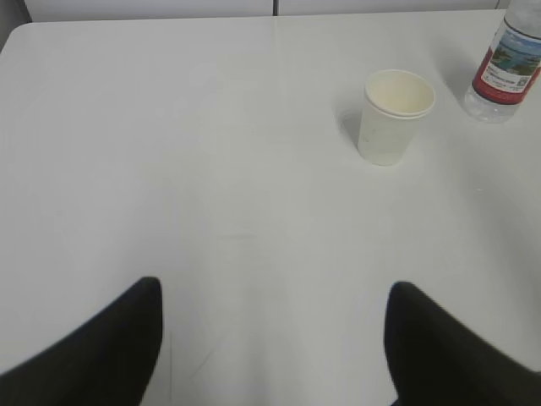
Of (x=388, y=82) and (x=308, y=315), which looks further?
(x=388, y=82)

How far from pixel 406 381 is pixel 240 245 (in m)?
0.301

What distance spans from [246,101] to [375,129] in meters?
0.182

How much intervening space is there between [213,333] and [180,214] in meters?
0.128

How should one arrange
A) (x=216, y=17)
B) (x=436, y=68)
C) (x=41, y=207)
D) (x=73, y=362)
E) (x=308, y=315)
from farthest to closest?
(x=216, y=17)
(x=436, y=68)
(x=41, y=207)
(x=308, y=315)
(x=73, y=362)

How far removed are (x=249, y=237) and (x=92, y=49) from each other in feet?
1.281

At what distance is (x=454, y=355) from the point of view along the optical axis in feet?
0.269

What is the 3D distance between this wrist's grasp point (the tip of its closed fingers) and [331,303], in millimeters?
260

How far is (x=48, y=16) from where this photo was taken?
68.3cm

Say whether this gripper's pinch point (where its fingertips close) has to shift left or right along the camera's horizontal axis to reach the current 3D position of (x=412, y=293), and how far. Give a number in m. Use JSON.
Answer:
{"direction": "right", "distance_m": 0.034}

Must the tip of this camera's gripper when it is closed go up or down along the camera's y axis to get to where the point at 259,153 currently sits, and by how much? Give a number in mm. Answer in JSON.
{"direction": "up", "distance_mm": 73}

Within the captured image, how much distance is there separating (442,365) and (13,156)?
496 mm

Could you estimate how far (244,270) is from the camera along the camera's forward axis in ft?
1.257

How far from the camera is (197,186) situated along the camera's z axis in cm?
44.4

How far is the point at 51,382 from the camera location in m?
0.070

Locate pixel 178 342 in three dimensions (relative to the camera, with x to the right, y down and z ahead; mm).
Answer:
(-74, 125, 339)

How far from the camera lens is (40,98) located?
0.525 metres

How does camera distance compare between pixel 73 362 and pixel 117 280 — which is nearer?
pixel 73 362

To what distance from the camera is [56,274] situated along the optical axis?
0.373 m

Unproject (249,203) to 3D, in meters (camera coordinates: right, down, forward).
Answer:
(-0.022, 0.015, 0.433)

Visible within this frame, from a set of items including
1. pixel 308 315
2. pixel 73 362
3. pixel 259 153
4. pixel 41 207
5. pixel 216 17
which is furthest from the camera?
pixel 216 17

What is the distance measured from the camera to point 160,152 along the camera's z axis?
474 millimetres

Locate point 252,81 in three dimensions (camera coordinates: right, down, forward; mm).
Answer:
(-25, -146, 566)

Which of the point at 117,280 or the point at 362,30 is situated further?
the point at 362,30

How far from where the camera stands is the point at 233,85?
0.559 metres

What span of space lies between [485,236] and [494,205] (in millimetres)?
45

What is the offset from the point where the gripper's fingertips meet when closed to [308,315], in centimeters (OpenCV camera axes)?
(3.1, 7.7, 23.7)
